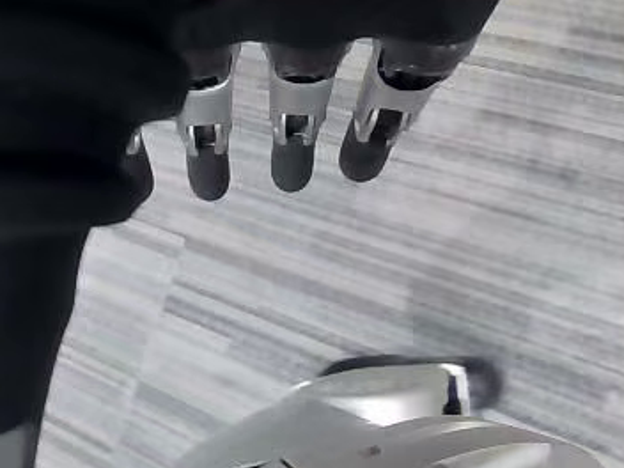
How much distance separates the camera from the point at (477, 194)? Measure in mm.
569
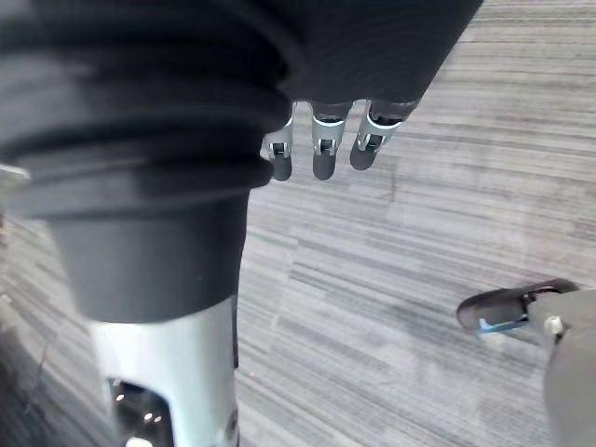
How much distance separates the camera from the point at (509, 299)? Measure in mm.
473
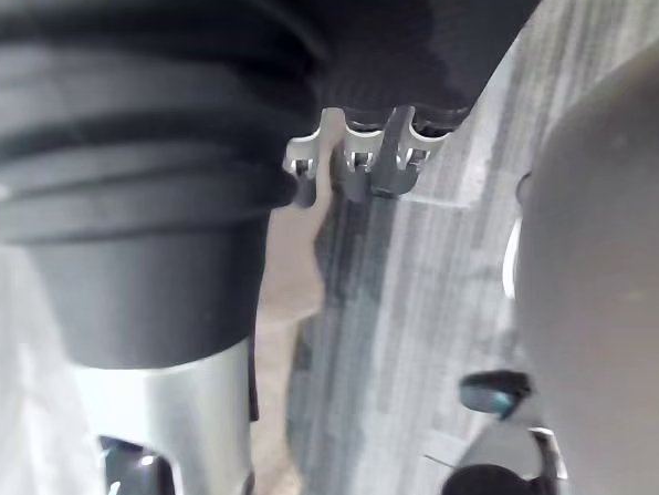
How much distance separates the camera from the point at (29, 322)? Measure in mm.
219
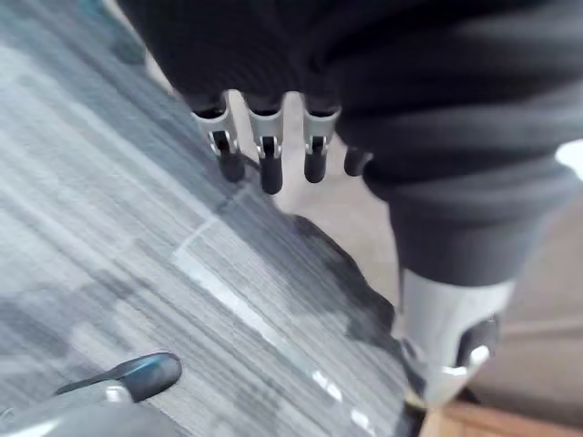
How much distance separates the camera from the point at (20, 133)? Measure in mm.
464
